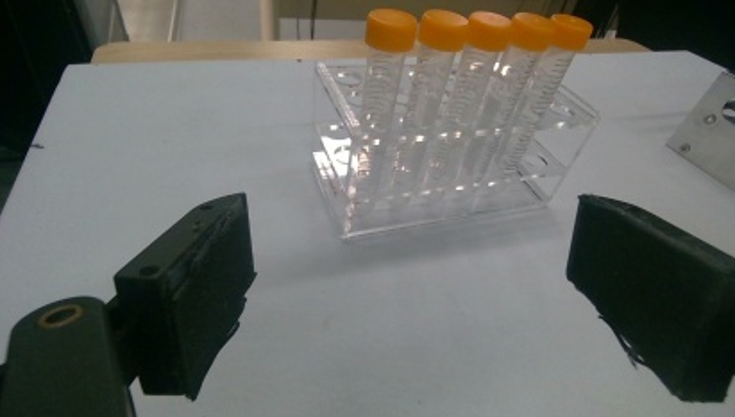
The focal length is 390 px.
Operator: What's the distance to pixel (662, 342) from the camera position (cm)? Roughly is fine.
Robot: Approximately 7 centimetres.
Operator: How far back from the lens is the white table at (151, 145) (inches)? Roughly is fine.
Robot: It's about 11 inches away.
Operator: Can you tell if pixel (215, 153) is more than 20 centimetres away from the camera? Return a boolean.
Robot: True
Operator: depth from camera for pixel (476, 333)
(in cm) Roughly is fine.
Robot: Depth: 19 centimetres.
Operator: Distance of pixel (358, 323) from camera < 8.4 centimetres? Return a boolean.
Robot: False
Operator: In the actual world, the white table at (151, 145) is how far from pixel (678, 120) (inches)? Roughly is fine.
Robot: Roughly 20 inches in a straight line.
